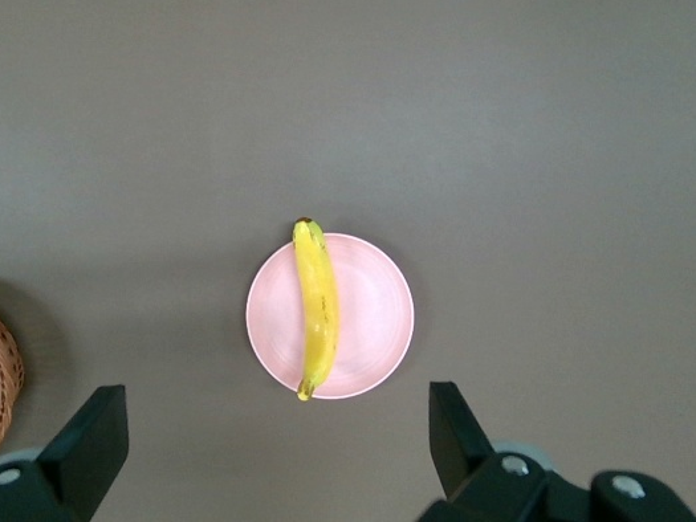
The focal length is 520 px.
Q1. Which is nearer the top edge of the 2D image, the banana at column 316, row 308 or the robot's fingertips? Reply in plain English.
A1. The banana at column 316, row 308 is nearer the top of the 2D image than the robot's fingertips.

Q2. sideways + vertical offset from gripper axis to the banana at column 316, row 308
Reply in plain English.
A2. In the gripper frame, pointing the fingers straight at the banana at column 316, row 308 calls for a shift of 1.9 cm to the right and 10.2 cm down.

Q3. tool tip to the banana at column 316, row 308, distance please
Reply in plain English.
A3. The distance from the fingertips to the banana at column 316, row 308 is 41.7 cm.

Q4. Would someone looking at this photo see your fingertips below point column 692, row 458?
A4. No.

